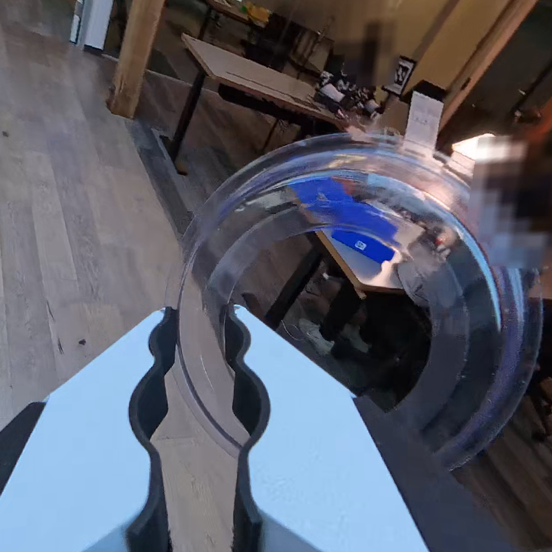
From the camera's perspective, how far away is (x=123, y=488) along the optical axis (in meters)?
0.068

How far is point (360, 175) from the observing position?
15.2cm

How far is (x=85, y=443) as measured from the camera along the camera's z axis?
76 millimetres

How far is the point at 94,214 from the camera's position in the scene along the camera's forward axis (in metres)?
2.567

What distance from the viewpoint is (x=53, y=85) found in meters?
3.652

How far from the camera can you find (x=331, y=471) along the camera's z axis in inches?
3.02

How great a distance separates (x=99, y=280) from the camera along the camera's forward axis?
85.10 inches

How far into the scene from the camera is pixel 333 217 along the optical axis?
0.164m

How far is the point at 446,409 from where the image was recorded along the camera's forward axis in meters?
0.162
